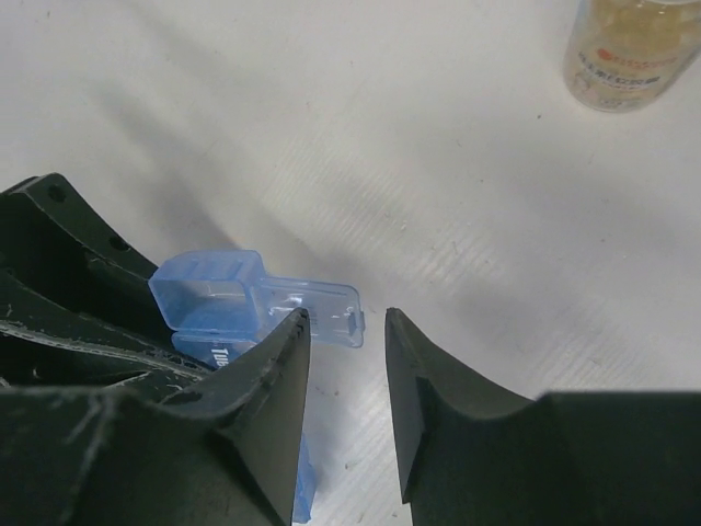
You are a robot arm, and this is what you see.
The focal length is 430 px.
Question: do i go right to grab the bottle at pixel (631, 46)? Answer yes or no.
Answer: Yes

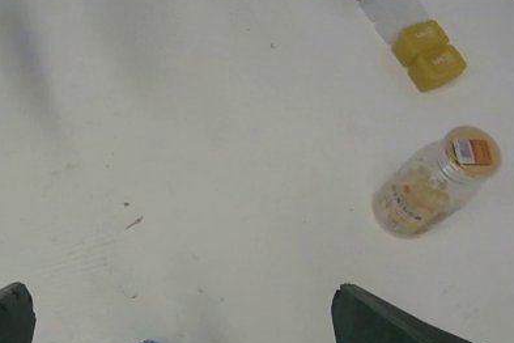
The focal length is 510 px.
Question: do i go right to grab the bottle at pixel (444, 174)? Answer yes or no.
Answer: Yes

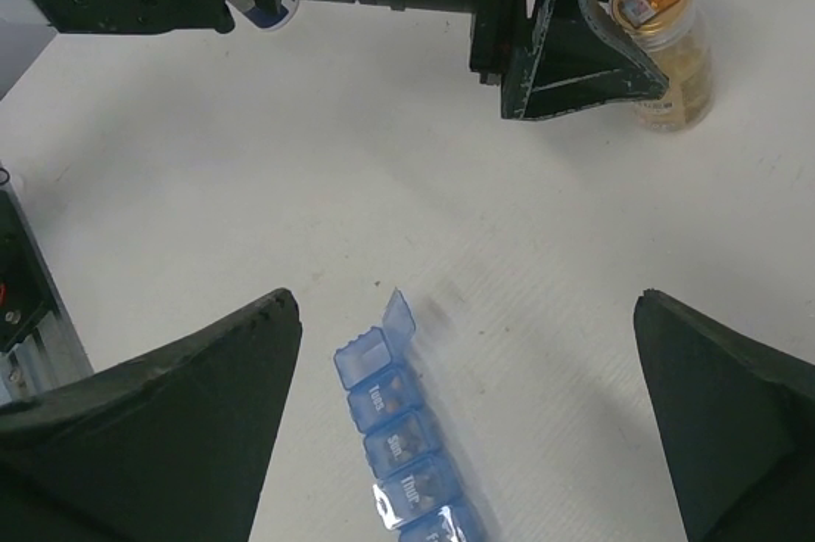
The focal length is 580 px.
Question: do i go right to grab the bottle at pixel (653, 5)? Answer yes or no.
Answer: Yes

